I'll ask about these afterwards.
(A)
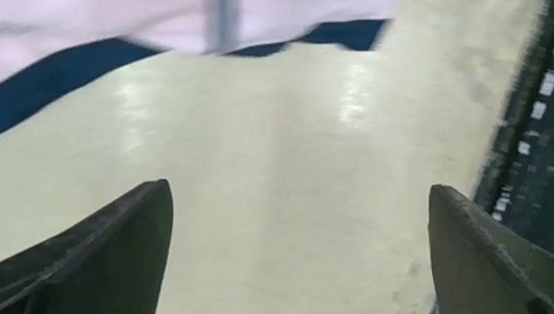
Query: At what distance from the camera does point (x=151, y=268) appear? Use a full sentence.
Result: The distance from the camera to point (x=151, y=268) is 134 mm.
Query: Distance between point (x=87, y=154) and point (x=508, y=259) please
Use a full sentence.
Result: As the crow flies, point (x=87, y=154) to point (x=508, y=259) is 207 mm.
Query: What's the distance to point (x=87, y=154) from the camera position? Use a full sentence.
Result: From the lens, point (x=87, y=154) is about 266 mm away.
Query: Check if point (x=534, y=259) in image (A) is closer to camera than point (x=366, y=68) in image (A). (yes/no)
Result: yes
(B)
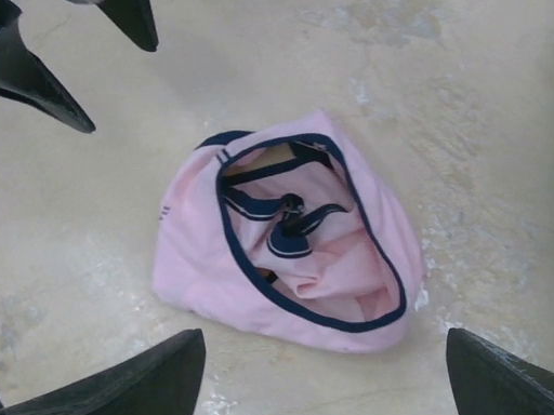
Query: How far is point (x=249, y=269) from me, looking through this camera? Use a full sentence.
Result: The distance from the camera to point (x=249, y=269) is 316 mm.
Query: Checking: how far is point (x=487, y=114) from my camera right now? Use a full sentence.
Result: The camera depth at point (x=487, y=114) is 347 mm.
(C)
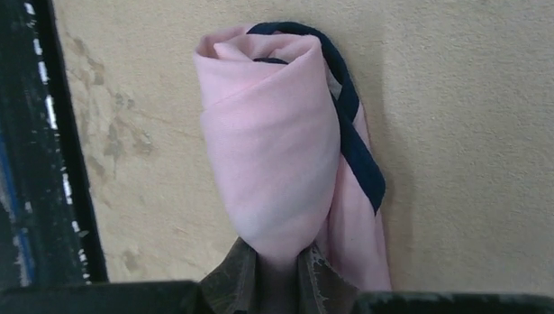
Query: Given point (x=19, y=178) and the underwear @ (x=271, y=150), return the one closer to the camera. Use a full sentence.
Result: Comparing how far point (x=19, y=178) and the underwear @ (x=271, y=150) are from the camera, the nearer is the underwear @ (x=271, y=150).
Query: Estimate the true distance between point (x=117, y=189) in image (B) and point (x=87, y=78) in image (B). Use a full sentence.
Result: A string stretched from point (x=117, y=189) in image (B) to point (x=87, y=78) in image (B) would measure 106 mm.
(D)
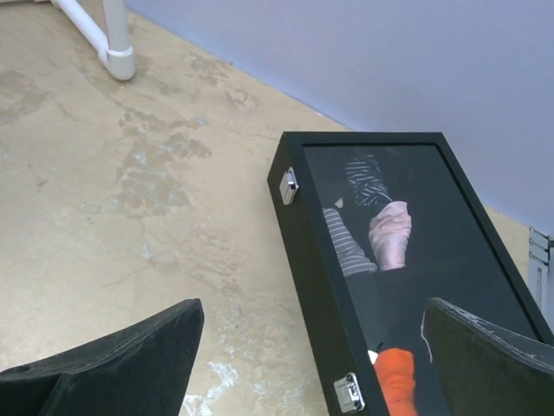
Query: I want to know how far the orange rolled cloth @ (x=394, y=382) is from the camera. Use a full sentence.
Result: Seen from the camera, the orange rolled cloth @ (x=394, y=382) lies at a depth of 351 mm.
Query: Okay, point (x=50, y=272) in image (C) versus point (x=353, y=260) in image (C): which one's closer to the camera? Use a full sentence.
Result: Between point (x=353, y=260) in image (C) and point (x=50, y=272) in image (C), the nearer to the camera turns out to be point (x=353, y=260) in image (C).
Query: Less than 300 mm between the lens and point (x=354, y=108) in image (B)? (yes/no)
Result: no
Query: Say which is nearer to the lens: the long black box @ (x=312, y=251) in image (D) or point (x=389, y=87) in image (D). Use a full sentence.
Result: Weighing the long black box @ (x=312, y=251) in image (D) against point (x=389, y=87) in image (D) for camera distance, the nearer is the long black box @ (x=312, y=251) in image (D).
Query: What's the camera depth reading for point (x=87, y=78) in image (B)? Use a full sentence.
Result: The z-distance from the camera to point (x=87, y=78) in image (B) is 419 mm.
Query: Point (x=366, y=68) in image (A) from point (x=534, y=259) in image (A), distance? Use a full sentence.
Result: The 3D distance between point (x=366, y=68) in image (A) and point (x=534, y=259) in image (A) comes to 175 mm.
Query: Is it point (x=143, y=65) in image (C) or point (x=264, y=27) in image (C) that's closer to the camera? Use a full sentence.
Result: Comparing point (x=143, y=65) in image (C) with point (x=264, y=27) in image (C), the nearer to the camera is point (x=264, y=27) in image (C).
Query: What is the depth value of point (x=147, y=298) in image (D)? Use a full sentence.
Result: The z-distance from the camera to point (x=147, y=298) in image (D) is 408 mm.
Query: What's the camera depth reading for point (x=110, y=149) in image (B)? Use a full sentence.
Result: Looking through the camera, point (x=110, y=149) in image (B) is about 399 mm away.
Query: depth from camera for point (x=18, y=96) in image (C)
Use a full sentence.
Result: In camera coordinates, point (x=18, y=96) in image (C) has a depth of 235 mm.
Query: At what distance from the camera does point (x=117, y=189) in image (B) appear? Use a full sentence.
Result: Along the camera's viewing axis, point (x=117, y=189) in image (B) is 389 mm out.
